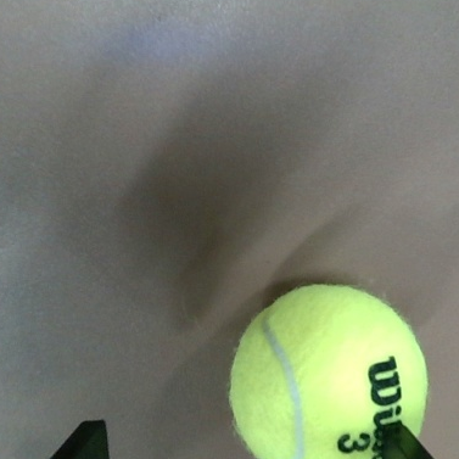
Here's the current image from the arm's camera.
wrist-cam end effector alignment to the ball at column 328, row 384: Right: 2.5 cm and up: 2.7 cm
